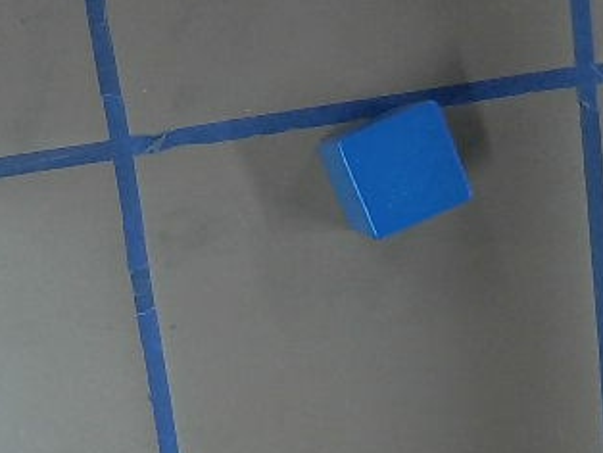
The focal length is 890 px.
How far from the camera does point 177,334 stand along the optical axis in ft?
1.497

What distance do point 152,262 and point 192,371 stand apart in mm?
62

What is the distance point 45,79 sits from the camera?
0.436 m

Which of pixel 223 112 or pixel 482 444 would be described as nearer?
pixel 223 112

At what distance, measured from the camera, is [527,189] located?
48.0 cm

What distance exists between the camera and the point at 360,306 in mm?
471

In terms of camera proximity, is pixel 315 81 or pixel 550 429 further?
pixel 550 429

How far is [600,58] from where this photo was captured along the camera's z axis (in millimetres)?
481

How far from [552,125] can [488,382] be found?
0.452 feet

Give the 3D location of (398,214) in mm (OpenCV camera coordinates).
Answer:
(44, -5, 418)

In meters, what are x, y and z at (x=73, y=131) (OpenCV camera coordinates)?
(-0.114, -0.048, 0.440)

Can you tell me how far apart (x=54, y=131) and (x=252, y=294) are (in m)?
0.131

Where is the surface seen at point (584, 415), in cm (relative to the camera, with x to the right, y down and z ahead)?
(15.2, 10.3, 49.6)

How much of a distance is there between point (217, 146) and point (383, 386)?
154mm

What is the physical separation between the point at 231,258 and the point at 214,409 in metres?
0.081

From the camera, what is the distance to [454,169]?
42.1 centimetres

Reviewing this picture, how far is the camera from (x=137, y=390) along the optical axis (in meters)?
0.455

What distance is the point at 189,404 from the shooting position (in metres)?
0.460

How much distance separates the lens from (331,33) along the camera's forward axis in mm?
457

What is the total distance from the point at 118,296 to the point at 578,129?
0.252 metres
